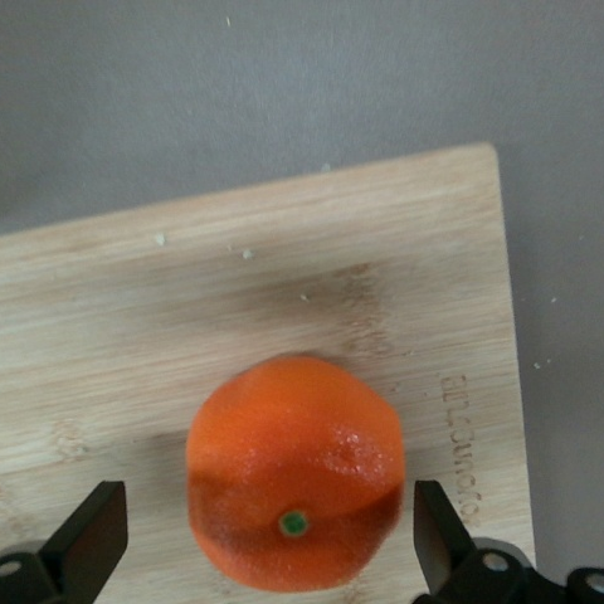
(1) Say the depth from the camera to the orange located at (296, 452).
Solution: About 13.7 cm.
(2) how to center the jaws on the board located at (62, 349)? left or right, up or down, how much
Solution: 8.0 cm to the left, 4.5 cm up.
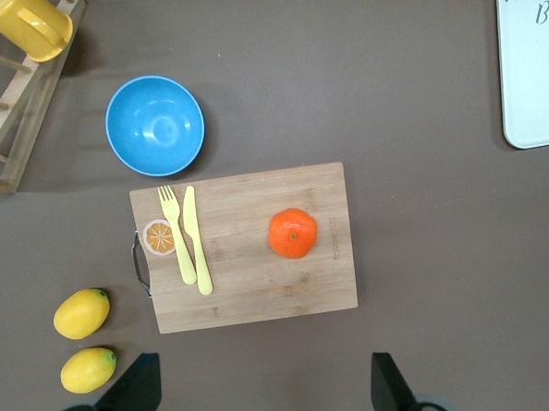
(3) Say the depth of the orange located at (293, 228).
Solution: About 50.4 cm.
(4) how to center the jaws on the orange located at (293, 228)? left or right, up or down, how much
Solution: 1.5 cm to the right, 2.8 cm up.
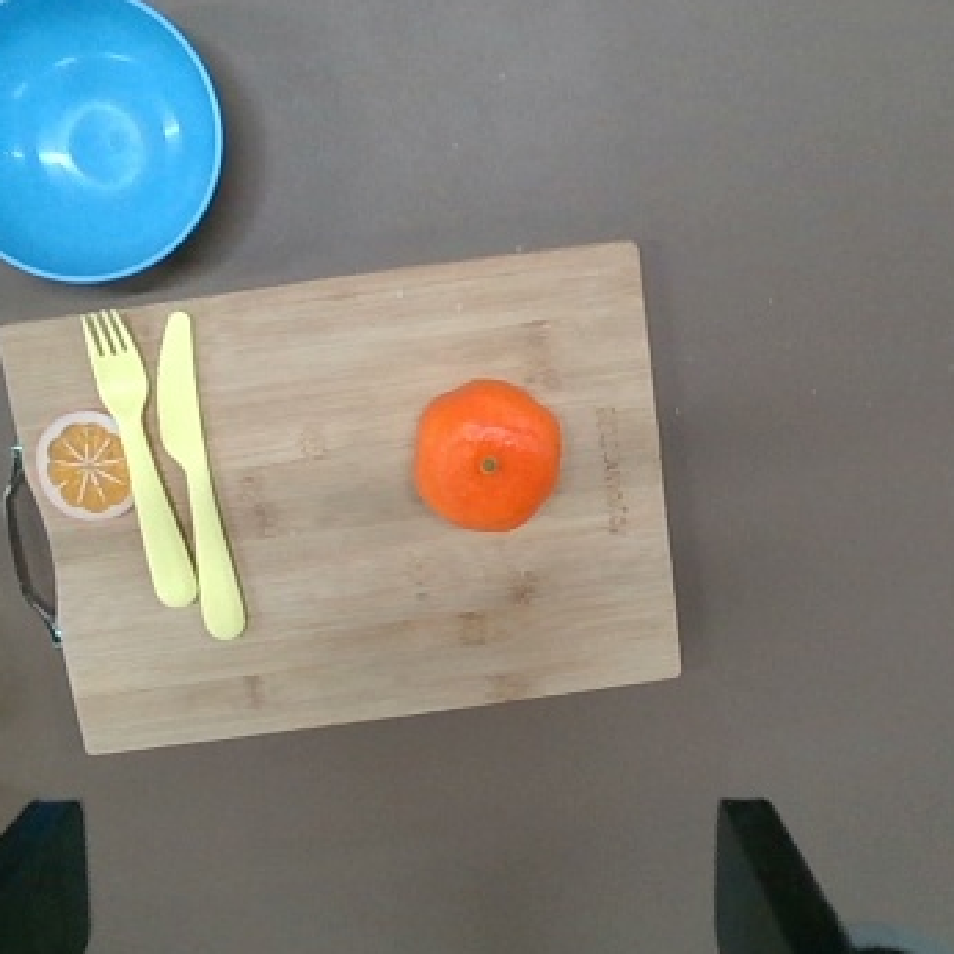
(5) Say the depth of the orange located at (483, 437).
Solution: About 50.0 cm.
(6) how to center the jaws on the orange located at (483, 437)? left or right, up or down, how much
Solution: 1.5 cm to the right, 2.5 cm up.
